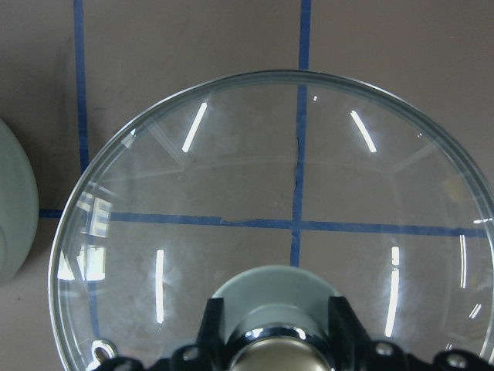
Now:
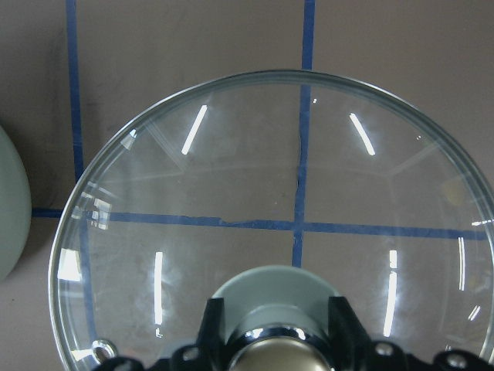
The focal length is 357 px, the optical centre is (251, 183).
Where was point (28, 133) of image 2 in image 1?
[36, 136]
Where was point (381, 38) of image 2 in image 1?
[374, 44]
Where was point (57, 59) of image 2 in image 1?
[65, 66]
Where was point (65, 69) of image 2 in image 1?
[72, 76]
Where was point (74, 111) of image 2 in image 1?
[81, 115]
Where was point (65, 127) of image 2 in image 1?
[72, 130]
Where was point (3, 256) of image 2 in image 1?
[10, 256]
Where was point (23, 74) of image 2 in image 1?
[32, 80]
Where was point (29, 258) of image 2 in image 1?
[35, 258]
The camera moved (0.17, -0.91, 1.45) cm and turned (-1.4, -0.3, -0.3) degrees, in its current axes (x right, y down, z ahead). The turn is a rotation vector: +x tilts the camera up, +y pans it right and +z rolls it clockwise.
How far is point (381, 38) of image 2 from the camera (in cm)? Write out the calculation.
Same point in image 1: (374, 44)
Lens distortion: small
With the camera's turn undone = (374, 44) rotated by (1.4, 0.3, 0.3) degrees = (378, 34)
Parallax in y = 34 - 38 = -4 px, too small to triangulate
Estimated depth ≈ 33.9 cm
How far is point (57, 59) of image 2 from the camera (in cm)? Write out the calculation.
Same point in image 1: (65, 66)
Lens distortion: small
With the camera's turn undone = (65, 66) rotated by (1.4, 0.3, 0.3) degrees = (66, 56)
Parallax in x = 66 - 57 = 9 px, too small to triangulate
Estimated depth ≈ 36.4 cm
